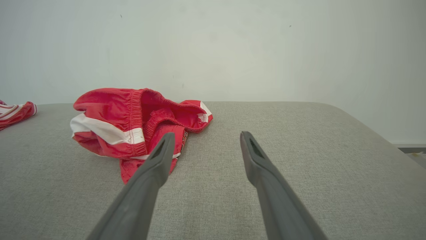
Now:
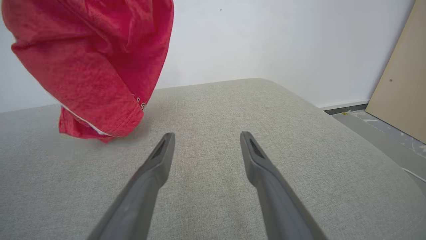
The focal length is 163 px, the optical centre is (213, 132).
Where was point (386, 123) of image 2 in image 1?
out of view
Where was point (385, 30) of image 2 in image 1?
out of view
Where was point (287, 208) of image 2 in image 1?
on the gripper
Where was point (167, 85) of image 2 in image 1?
[219, 97]
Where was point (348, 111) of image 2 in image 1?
[420, 153]
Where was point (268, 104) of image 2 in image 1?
[345, 140]
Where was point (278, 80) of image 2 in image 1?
[341, 106]
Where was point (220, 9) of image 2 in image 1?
[290, 26]
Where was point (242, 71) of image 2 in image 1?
[301, 92]
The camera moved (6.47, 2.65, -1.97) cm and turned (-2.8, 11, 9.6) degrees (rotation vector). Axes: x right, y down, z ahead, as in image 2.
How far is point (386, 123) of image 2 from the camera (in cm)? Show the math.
Same point in image 1: out of view, so can't triangulate
Depth by eye ~ 85.7 cm
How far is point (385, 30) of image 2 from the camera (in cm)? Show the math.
Same point in image 1: out of view, so can't triangulate
Depth by eye ~ 72.6 cm
